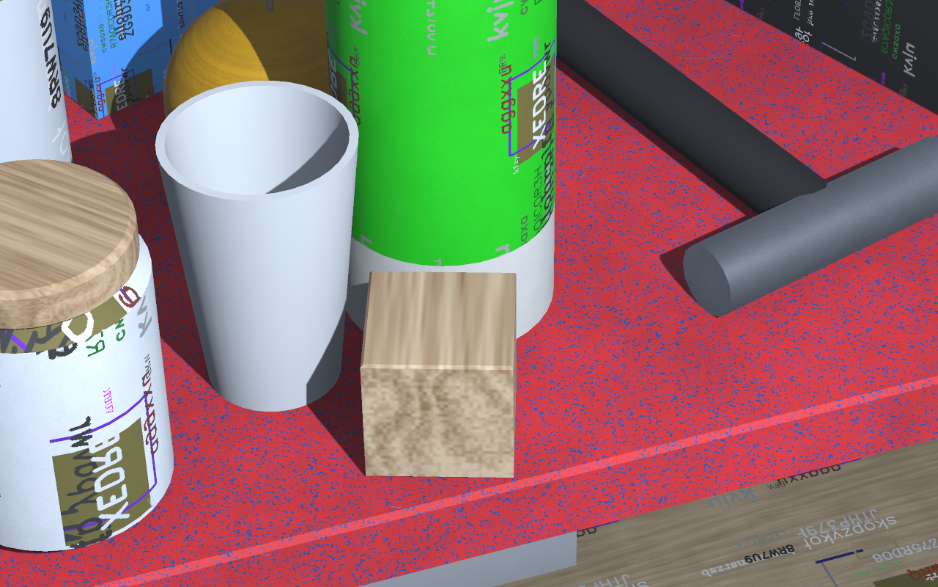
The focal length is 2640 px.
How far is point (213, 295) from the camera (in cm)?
86.1
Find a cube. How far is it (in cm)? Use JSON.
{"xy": [440, 374], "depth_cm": 83.8}
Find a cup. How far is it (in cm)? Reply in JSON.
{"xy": [266, 243], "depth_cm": 83.8}
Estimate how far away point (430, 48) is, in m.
0.833
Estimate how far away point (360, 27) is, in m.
0.839
